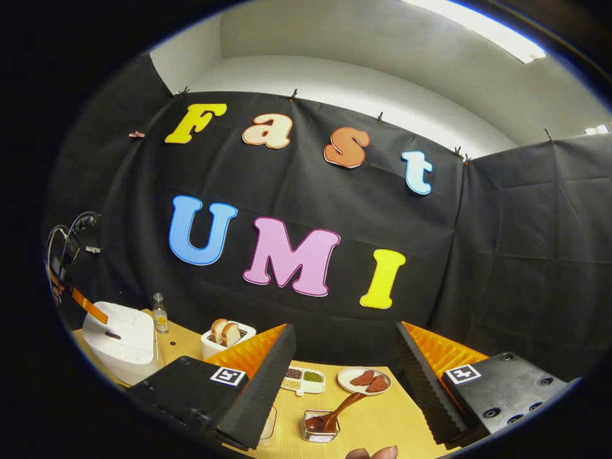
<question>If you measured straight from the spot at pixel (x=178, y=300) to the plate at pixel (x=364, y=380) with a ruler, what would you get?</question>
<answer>approx. 86.9 cm</answer>
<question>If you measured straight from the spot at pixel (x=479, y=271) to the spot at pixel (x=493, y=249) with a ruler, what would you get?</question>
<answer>approx. 13.5 cm</answer>
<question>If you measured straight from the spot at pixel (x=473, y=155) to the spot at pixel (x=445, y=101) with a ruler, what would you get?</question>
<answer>approx. 84.1 cm</answer>
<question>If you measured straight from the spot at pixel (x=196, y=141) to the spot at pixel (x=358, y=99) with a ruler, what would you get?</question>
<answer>approx. 99.4 cm</answer>
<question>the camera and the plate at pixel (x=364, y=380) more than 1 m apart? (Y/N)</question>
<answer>N</answer>
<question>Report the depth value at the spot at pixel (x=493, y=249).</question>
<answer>approx. 62.3 cm</answer>
